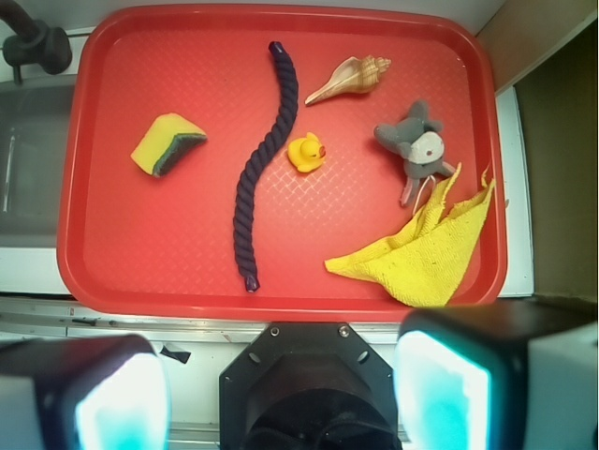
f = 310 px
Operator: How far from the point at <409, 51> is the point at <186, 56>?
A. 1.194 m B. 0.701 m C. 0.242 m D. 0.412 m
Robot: C
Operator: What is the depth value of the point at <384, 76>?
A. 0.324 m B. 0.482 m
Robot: A
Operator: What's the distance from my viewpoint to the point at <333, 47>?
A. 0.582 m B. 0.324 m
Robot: B
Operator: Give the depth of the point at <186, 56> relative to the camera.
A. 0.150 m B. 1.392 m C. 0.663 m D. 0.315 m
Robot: D
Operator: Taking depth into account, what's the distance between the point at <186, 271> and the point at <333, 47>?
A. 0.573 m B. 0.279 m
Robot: B
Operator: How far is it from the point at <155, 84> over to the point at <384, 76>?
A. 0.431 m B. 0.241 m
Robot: B
